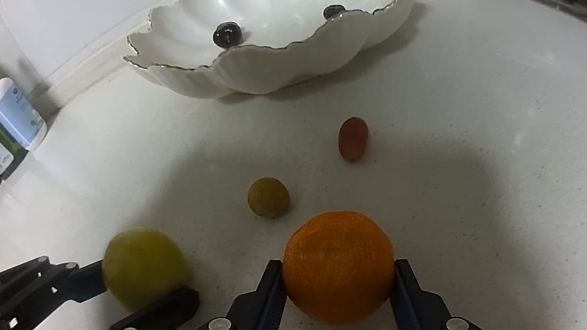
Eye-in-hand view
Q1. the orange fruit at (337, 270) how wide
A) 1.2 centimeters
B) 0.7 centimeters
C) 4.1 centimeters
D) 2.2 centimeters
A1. C

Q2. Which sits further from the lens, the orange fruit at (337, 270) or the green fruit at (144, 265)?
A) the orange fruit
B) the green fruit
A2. B

